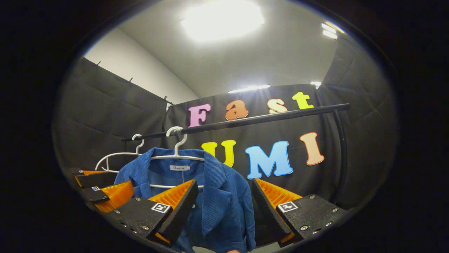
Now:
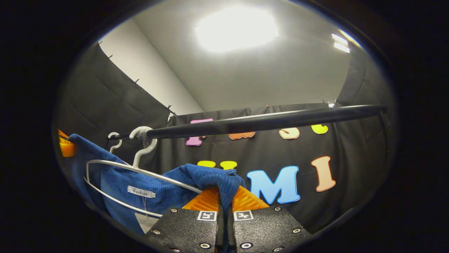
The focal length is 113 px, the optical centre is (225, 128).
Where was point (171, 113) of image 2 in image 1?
[168, 103]
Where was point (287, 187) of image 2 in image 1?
[281, 160]
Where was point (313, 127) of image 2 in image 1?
[299, 105]
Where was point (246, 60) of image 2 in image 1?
[234, 45]
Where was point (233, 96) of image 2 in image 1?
[223, 79]
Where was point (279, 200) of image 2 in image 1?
[275, 172]
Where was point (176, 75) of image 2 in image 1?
[166, 65]
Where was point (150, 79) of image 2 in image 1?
[141, 74]
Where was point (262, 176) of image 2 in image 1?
[258, 151]
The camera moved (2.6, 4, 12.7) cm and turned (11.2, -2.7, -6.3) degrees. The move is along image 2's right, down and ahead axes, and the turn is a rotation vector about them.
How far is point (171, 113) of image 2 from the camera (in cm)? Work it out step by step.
In image 1: (168, 103)
Lens distortion: too large to triangulate
Depth ~ 137.3 cm
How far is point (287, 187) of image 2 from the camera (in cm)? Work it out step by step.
In image 1: (281, 160)
Lens distortion: too large to triangulate
Depth ~ 53.9 cm
